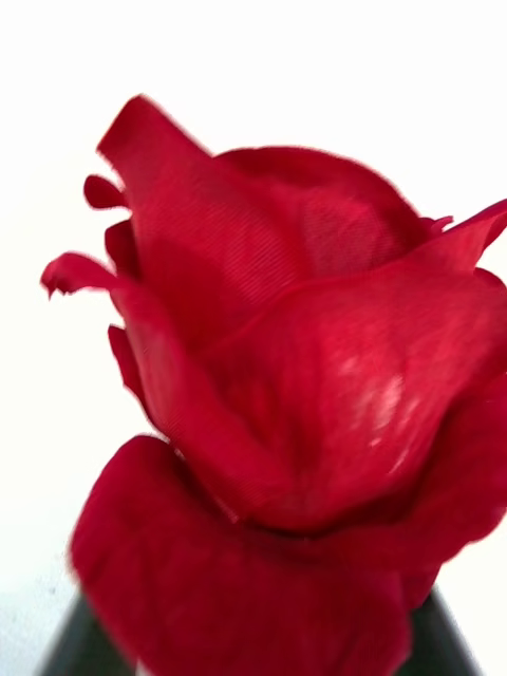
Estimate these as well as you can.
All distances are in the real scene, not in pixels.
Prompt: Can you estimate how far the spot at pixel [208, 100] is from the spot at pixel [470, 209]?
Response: 79 millimetres

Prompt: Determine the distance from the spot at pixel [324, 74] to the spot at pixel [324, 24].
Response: 15 millimetres

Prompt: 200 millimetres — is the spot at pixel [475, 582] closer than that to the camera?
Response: Yes

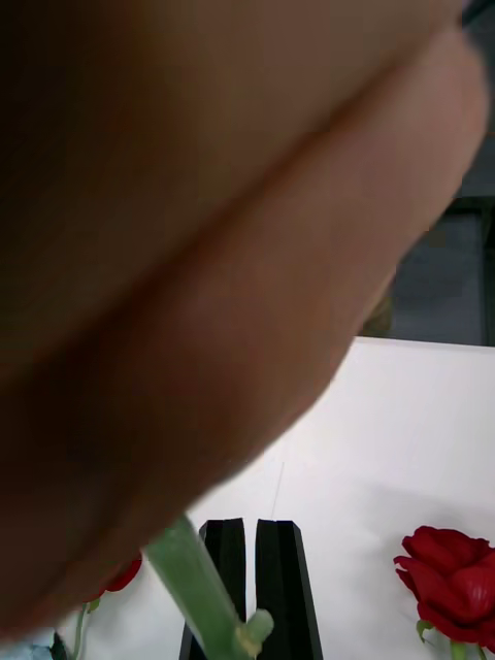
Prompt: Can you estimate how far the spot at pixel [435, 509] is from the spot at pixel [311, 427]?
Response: 138 millimetres

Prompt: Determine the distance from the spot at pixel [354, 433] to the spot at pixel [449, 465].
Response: 92 millimetres

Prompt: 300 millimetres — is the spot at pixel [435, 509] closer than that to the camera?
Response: No

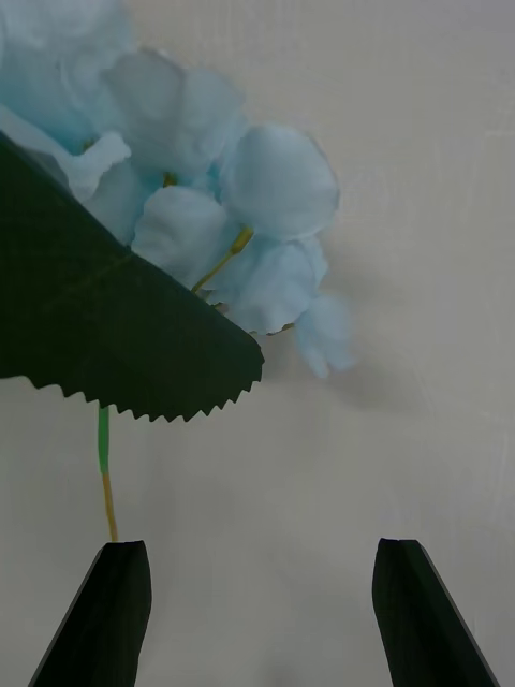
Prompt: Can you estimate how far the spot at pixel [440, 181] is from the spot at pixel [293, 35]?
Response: 79 millimetres

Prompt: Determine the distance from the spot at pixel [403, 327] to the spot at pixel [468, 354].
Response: 27 millimetres

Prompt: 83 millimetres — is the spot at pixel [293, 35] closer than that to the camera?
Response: No

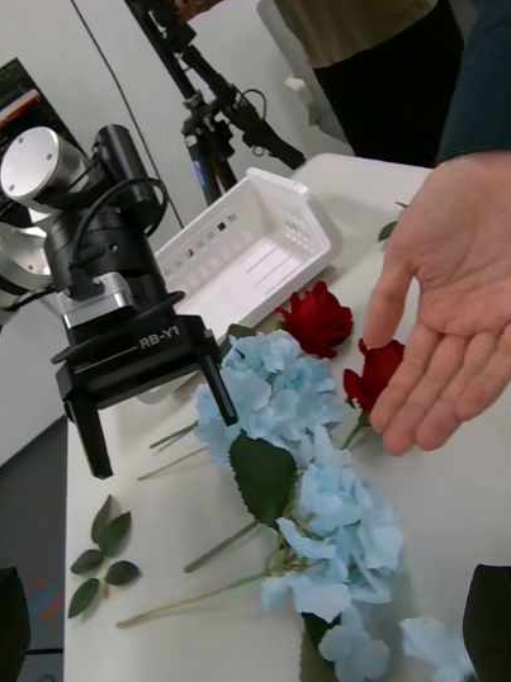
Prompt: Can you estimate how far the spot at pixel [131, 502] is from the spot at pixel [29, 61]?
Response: 1908 millimetres

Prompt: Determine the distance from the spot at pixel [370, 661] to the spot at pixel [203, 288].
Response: 686 millimetres

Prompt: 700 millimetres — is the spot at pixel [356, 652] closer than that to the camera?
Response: Yes

